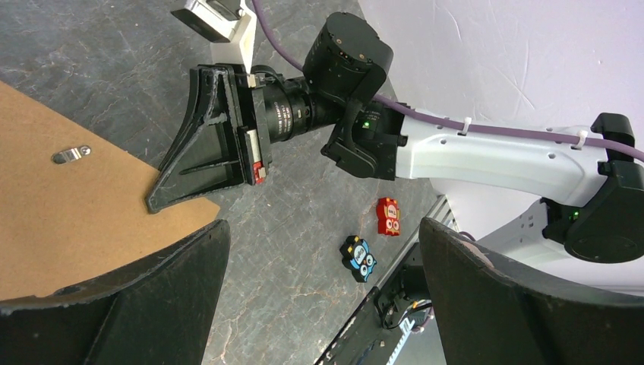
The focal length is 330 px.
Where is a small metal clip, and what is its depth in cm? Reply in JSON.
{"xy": [74, 153], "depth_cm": 22.1}
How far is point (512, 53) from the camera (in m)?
0.644
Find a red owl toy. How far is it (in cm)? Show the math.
Position in the image: (387, 209)
Endpoints: (388, 198), (388, 234)
Apparent span = 234 − 198 = 36 px
True span ≈ 7.0 cm
Depth = focal length × true span / apparent span = 330 × 7.0 / 36 = 64.2 cm
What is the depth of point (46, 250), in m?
0.213
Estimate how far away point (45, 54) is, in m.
0.301
